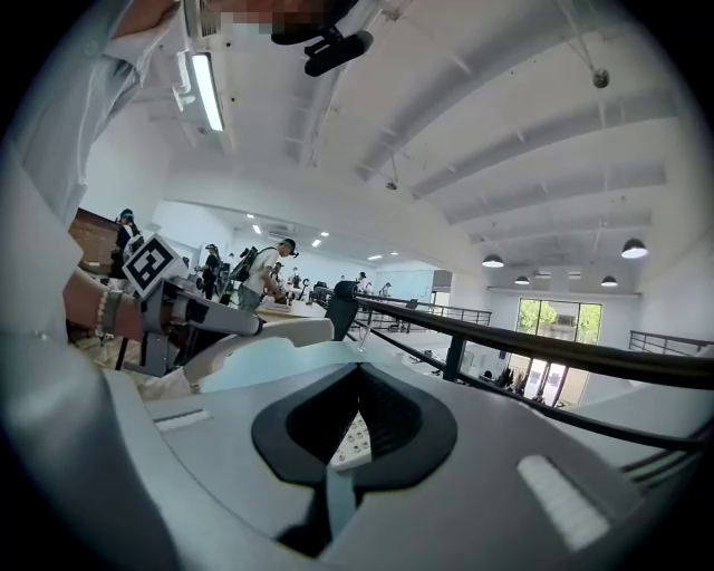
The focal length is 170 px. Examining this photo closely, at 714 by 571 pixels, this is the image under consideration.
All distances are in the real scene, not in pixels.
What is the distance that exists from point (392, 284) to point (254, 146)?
566.1 centimetres

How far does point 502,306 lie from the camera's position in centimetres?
565.2

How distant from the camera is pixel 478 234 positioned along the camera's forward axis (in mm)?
4749

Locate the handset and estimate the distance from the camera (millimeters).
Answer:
(275, 331), 182 millimeters

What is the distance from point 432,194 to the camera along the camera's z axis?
12.251 ft

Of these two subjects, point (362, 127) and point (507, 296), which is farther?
point (507, 296)

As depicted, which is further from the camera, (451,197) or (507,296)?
(507,296)

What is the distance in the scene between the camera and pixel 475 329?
0.576 m

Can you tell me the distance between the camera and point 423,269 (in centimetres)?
569.1

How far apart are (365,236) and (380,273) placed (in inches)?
110.87

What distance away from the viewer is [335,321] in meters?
1.343

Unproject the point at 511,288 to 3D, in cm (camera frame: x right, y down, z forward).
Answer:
(582.2, 24.4, 505.6)

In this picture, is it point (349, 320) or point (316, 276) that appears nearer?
point (349, 320)

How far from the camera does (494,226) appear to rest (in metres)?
3.671

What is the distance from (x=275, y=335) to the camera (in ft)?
0.601

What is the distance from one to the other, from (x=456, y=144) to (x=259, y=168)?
3.719 metres

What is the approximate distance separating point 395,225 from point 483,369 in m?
7.435

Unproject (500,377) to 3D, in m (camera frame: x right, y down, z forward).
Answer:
(6.062, 4.092, 5.284)
